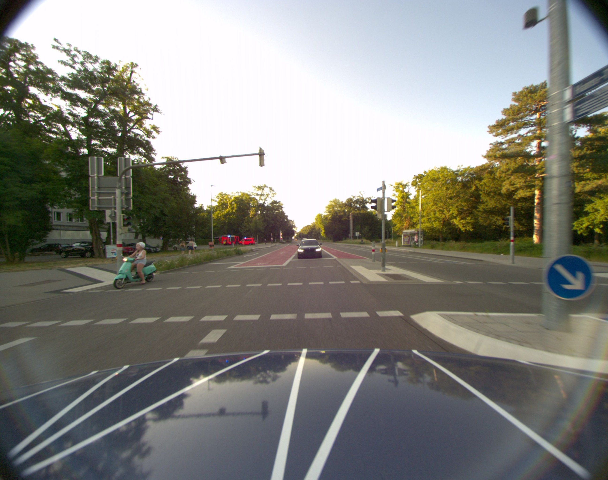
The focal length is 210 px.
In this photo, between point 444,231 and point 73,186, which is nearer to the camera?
point 73,186

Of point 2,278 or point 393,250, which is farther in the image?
point 393,250

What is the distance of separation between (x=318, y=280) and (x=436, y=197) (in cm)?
4374

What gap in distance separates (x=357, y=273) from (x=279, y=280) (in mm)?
3518

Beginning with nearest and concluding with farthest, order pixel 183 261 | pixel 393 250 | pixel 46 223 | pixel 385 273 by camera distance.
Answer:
pixel 385 273 < pixel 183 261 < pixel 46 223 < pixel 393 250

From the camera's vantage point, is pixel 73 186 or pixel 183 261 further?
pixel 73 186

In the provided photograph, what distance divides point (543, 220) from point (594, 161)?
15.0 metres

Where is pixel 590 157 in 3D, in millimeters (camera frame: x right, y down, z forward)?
(38862, -11598, 29107)

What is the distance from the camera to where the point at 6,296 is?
7287 millimetres

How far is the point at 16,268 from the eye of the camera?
43.6 feet

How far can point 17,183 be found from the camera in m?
14.1

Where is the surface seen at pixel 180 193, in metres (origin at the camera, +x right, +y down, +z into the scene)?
(-18.50, -7.23, 31.67)

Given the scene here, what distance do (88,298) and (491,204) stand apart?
62843mm

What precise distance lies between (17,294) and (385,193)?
14.0 m

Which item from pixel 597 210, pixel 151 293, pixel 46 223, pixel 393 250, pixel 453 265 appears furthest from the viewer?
pixel 597 210

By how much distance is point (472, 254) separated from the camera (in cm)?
1995

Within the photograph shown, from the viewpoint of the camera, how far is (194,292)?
7.27m

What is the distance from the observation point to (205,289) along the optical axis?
7510 mm

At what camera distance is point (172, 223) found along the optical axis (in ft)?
86.5

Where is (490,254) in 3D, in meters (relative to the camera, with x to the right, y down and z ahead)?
(16.96, 1.09, 19.58)

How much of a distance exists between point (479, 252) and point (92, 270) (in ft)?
99.6

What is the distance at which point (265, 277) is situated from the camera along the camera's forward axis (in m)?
9.31

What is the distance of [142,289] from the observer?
322 inches
